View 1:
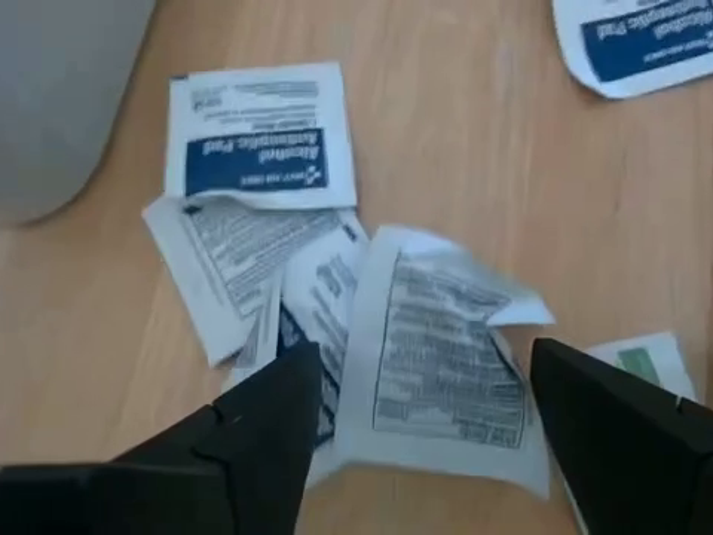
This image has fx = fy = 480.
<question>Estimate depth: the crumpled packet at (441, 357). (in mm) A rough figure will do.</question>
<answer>111 mm</answer>
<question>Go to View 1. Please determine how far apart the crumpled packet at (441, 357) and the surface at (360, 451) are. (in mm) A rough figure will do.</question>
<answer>29 mm</answer>
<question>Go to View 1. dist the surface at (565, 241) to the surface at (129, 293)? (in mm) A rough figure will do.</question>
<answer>115 mm</answer>
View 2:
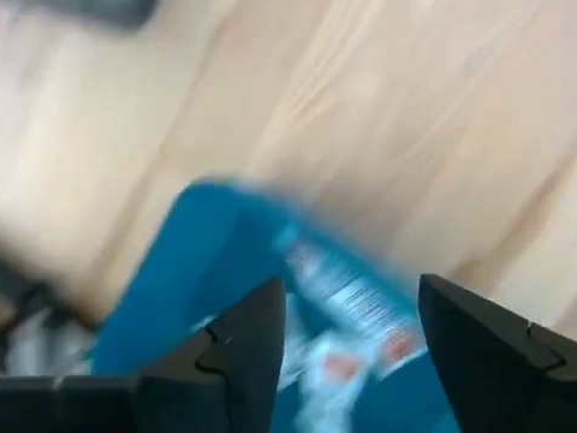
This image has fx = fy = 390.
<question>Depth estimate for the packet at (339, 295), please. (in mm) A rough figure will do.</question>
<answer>212 mm</answer>
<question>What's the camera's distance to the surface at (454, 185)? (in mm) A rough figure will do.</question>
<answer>192 mm</answer>
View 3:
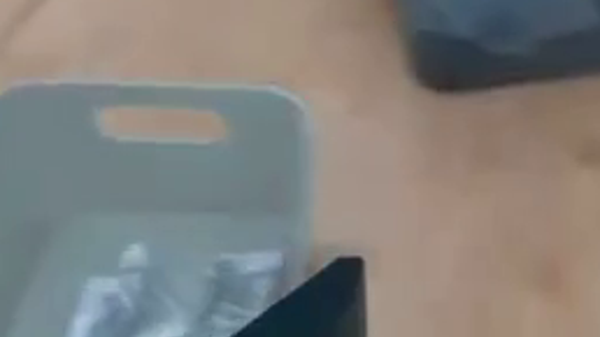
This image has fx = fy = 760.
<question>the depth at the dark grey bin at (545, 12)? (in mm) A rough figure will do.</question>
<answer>385 mm</answer>
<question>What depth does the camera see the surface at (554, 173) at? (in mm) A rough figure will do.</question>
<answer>376 mm</answer>
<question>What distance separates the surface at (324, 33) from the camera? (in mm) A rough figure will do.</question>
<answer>466 mm</answer>
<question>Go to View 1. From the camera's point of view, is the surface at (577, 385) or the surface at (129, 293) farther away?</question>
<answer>The surface at (129, 293)</answer>
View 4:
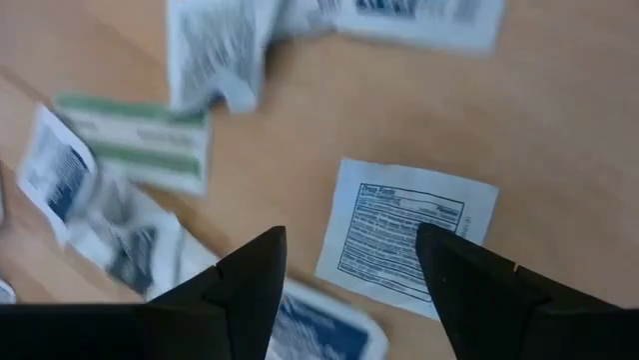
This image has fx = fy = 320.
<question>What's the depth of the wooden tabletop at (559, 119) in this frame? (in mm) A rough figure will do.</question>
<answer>91 mm</answer>
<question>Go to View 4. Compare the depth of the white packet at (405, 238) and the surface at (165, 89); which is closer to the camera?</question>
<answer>The white packet at (405, 238)</answer>
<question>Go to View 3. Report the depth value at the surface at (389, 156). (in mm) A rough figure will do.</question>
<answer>394 mm</answer>
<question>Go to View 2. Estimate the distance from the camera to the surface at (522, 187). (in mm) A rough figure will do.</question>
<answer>183 mm</answer>
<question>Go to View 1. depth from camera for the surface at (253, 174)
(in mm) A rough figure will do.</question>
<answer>130 mm</answer>
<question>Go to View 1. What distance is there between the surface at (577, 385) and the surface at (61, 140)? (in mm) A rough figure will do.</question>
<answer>132 mm</answer>
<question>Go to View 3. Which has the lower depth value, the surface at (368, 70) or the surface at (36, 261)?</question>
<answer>The surface at (36, 261)</answer>
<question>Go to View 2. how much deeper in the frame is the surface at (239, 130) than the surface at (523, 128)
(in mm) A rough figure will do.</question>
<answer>41 mm</answer>
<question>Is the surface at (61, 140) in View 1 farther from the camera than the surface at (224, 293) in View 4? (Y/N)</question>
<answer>Y</answer>
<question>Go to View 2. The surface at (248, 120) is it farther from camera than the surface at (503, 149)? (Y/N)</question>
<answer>Y</answer>
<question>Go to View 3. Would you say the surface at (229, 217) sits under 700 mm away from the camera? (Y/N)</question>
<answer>Y</answer>
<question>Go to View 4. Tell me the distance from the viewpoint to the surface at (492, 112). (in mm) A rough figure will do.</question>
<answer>96 mm</answer>
